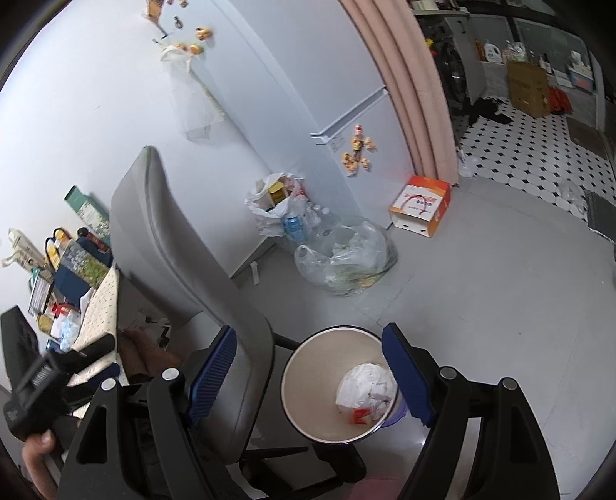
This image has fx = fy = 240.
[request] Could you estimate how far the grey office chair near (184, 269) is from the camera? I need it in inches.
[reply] 13.5 in.
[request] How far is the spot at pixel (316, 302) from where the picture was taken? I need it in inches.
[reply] Roughly 40.9 in.
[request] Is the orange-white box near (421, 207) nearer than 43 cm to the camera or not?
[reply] nope
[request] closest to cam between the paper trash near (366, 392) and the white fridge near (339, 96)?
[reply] Going with the paper trash.
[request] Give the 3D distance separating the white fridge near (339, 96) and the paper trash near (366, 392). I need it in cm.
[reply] Estimated: 90.0 cm.
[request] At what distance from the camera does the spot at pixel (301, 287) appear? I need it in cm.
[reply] Roughly 112.7 cm.
